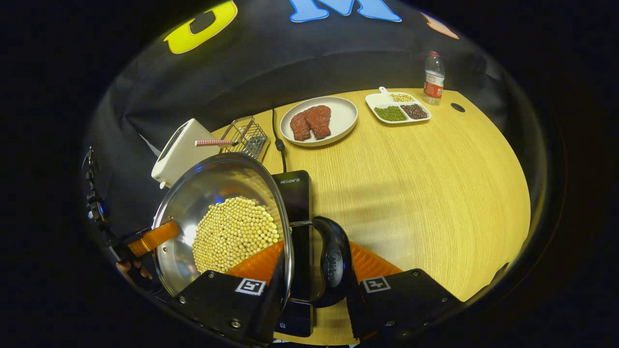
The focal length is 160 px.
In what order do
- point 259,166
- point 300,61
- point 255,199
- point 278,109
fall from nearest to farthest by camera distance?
point 259,166
point 255,199
point 300,61
point 278,109

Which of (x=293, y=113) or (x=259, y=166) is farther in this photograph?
(x=293, y=113)

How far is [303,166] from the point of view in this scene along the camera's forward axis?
281mm

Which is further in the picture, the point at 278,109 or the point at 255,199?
the point at 278,109

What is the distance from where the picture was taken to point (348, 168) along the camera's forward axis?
0.244 m

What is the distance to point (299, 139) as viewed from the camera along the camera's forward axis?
0.311 metres

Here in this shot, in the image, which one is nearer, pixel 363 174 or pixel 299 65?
pixel 363 174

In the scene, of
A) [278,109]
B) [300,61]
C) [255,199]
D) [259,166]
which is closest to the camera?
[259,166]

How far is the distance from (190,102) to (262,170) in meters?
0.599

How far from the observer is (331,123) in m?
0.320

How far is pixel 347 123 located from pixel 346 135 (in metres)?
0.049

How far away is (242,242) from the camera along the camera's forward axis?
173 millimetres

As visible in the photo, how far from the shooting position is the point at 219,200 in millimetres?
218

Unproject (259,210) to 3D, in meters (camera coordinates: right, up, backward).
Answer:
(-0.067, -0.049, -0.196)

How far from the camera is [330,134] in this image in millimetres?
297

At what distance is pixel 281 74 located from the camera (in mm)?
367

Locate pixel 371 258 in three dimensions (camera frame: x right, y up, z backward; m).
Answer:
(0.045, -0.067, -0.093)

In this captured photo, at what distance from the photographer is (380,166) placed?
225 millimetres

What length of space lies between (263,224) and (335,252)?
117 millimetres

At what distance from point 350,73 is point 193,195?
537 mm

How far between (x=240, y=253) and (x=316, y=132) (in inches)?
11.02

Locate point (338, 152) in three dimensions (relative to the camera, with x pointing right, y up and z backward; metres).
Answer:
(0.051, 0.053, -0.272)

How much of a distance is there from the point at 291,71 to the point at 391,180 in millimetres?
437
